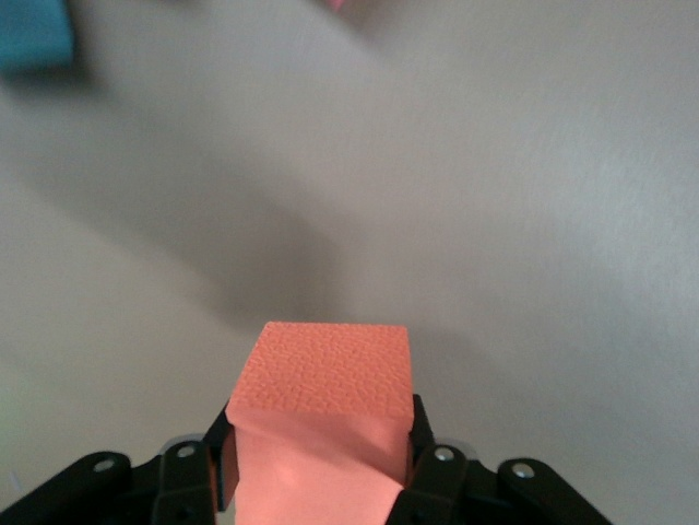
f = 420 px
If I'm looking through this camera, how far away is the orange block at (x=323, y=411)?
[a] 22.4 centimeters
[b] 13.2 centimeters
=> b
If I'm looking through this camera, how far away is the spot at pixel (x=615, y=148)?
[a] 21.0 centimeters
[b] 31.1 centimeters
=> a
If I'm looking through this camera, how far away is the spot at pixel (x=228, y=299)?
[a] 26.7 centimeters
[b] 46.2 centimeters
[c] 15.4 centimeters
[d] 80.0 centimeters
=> a
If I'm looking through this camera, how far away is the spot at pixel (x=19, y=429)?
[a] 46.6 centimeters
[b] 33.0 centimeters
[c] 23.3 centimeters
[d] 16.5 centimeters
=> b
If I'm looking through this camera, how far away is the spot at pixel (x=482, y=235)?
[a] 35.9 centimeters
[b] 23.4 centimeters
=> b
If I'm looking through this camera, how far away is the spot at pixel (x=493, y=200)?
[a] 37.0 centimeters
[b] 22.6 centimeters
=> b
